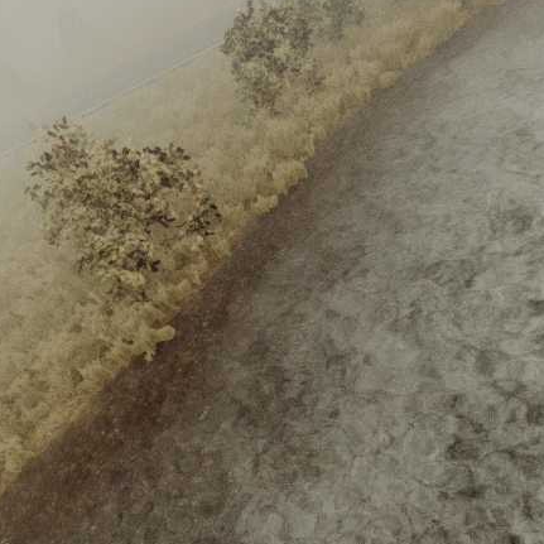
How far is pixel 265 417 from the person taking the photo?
175 inches

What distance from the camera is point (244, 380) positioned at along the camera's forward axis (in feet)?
16.1

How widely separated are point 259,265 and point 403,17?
8.08m

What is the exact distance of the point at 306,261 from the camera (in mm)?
6102

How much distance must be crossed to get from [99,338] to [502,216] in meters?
6.10

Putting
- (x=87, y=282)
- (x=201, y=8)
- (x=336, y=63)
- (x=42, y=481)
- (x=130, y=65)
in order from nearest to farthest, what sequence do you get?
(x=42, y=481) → (x=87, y=282) → (x=336, y=63) → (x=130, y=65) → (x=201, y=8)

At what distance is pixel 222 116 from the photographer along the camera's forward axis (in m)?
11.0

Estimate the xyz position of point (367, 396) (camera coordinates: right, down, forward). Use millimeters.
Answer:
(1028, 1346, 4203)

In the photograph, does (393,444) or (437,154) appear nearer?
(393,444)

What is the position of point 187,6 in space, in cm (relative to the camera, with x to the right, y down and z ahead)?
(-543, -1688, 2783)

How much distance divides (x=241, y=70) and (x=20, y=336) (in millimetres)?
6687

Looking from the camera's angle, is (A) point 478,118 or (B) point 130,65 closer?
(A) point 478,118

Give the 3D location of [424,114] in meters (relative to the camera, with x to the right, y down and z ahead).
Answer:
(2.87, -2.92, 7.89)

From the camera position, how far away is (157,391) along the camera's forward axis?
5.28 meters

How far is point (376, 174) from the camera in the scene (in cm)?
706

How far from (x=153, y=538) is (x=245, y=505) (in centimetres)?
104

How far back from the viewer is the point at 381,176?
698 cm

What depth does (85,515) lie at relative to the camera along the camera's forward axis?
4352 mm

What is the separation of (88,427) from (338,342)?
11.6ft

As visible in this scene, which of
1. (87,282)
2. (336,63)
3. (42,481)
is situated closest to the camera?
(42,481)

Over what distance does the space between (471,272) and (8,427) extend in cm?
652

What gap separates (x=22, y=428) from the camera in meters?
5.52

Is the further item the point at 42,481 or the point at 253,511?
the point at 42,481
